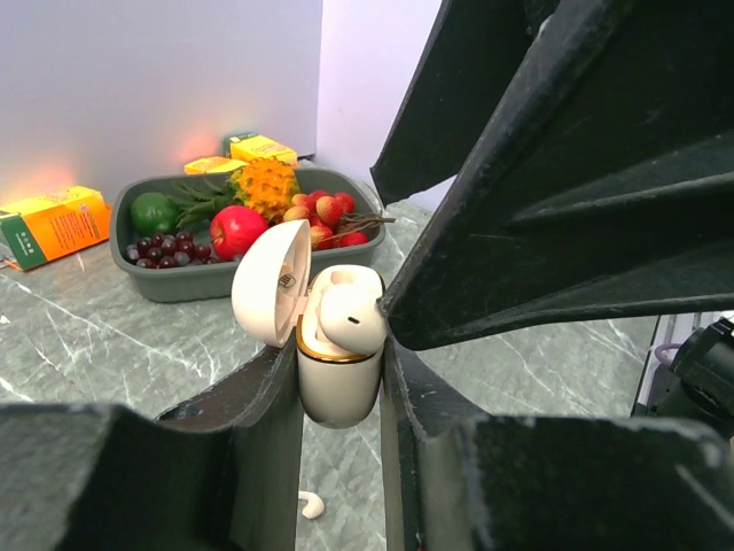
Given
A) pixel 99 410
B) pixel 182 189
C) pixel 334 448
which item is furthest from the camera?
pixel 182 189

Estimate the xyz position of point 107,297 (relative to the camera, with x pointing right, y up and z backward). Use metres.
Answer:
(-0.319, -0.024, -0.550)

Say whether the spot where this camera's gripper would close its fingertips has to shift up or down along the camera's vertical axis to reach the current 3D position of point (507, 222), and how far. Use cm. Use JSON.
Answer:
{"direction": "up", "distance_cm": 2.8}

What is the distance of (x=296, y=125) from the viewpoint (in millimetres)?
920

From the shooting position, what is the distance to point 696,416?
0.42 meters

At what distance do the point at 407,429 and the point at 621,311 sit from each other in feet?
0.16

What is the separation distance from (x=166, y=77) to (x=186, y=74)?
3.4 centimetres

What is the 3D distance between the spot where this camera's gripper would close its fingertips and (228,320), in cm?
42.4

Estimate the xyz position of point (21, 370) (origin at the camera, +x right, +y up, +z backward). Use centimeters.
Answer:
(-35.1, -9.4, -45.3)

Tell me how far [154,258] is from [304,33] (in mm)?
529

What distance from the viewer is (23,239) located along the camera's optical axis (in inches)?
21.78

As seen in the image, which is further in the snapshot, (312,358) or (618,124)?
(312,358)

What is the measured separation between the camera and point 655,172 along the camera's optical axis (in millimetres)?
73

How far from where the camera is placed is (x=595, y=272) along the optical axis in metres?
0.09

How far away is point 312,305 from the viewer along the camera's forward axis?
4.81 inches

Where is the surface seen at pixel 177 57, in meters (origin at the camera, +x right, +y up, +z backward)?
(-0.287, 0.336, -0.678)

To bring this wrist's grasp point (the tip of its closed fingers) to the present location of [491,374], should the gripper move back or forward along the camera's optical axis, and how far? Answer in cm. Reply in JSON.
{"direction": "forward", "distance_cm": 36.5}

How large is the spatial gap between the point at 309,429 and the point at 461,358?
0.657 feet

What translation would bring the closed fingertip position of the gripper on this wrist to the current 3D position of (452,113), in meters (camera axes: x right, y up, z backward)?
(0.036, 0.075, -0.005)

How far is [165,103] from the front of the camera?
2.298 feet

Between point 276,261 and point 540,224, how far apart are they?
6.1 centimetres

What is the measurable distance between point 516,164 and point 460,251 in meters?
0.02

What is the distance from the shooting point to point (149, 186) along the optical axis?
2.168ft

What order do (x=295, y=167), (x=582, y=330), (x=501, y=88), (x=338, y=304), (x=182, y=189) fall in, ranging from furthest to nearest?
(x=295, y=167) > (x=182, y=189) > (x=582, y=330) > (x=501, y=88) > (x=338, y=304)

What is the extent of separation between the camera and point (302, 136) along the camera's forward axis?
945 millimetres

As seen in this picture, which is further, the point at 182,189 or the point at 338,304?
the point at 182,189
